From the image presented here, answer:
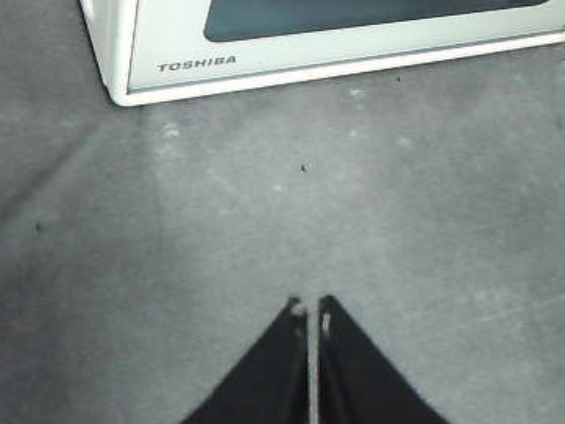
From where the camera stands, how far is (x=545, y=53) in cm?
49.7

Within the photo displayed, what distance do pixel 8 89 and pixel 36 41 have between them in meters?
0.036

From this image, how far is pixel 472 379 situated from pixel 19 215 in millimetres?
246

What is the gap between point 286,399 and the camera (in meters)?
0.087

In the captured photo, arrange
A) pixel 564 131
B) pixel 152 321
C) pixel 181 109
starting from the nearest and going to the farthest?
pixel 152 321, pixel 181 109, pixel 564 131

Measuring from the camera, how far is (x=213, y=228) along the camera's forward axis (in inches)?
14.94

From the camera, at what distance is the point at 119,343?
34.4 centimetres

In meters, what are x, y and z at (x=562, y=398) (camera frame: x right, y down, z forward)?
(0.152, 0.101, 0.390)

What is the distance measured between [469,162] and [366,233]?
91 mm

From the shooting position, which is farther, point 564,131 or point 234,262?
point 564,131

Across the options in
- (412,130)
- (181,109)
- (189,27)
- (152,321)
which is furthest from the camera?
(412,130)

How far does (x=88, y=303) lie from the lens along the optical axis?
34.8cm

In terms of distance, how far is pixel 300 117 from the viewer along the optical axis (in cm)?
42.3

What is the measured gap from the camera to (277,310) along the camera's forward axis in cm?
37.0

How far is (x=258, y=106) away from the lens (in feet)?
1.371

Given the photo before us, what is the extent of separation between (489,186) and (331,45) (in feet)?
0.445

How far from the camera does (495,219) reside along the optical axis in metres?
0.427

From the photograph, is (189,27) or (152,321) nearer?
(189,27)

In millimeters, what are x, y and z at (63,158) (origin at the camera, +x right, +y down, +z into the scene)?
(-114, -28, 375)

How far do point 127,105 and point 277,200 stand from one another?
99 mm

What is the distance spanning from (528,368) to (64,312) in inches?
9.62

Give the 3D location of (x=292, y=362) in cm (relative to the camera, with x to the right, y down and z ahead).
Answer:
(0.1, 2.0, 9.6)
